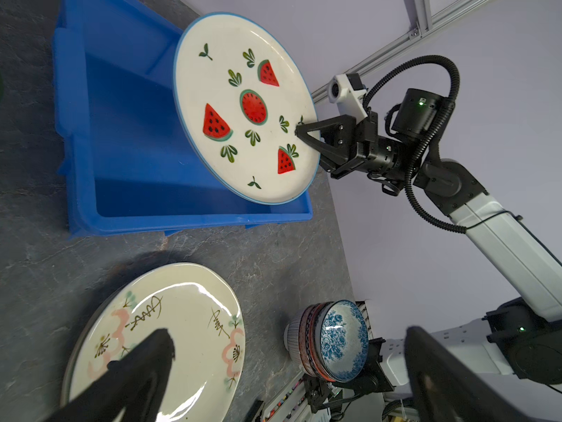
Tell me how far into the scene point x=442, y=316 sits, measured from the camera. Use metres. Number only. 0.673
how far between point x=358, y=70 and point x=442, y=316
Use metres. Number only. 0.763
How far is point x=15, y=93 from point x=190, y=337 in metres? Number only. 0.312
How far back from the lens is point x=190, y=337 in metres? Number only. 0.311
Work out whether point x=440, y=315 or point x=141, y=101 is the more distant one. point x=440, y=315
Depth of point x=15, y=93 from the viewer in metres? Number only. 0.243
What's the range from the camera to point x=358, y=70 in metres? Number only. 0.798
